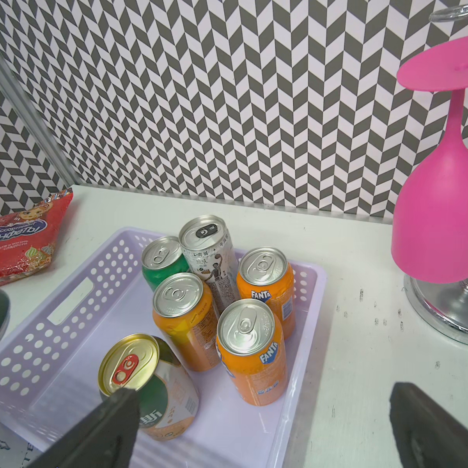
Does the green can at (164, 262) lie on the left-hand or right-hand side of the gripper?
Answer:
Left
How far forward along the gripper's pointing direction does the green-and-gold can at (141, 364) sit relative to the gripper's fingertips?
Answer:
9.9 centimetres
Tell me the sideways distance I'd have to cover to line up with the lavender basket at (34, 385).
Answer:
Left: 28.0 centimetres
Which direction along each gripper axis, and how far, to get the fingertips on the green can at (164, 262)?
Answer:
Left: 10.2 centimetres, down: 6.9 centimetres, forward: 20.6 centimetres
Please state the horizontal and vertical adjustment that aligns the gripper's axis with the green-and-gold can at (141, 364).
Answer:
Left: 9.7 centimetres, down: 10.4 centimetres
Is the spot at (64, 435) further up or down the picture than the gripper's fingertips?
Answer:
Down
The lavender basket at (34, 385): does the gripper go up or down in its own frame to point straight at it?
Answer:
Down
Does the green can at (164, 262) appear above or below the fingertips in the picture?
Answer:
Above
